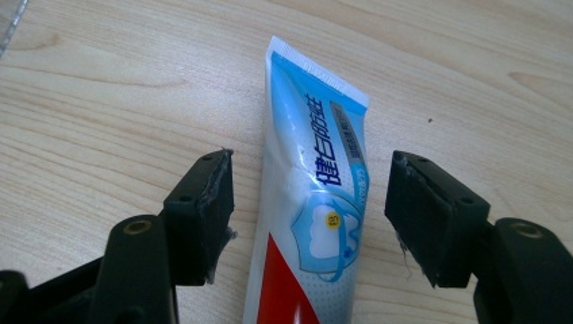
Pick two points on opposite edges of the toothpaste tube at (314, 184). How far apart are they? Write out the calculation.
True size ≈ 3.9 cm
Edge pixels: (262, 180), (367, 189)
Size in pixels = √((367 - 262)² + (189 - 180)²) = 105 px
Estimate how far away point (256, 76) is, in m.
0.143
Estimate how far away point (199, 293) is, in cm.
12.7
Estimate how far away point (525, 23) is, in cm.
15.7
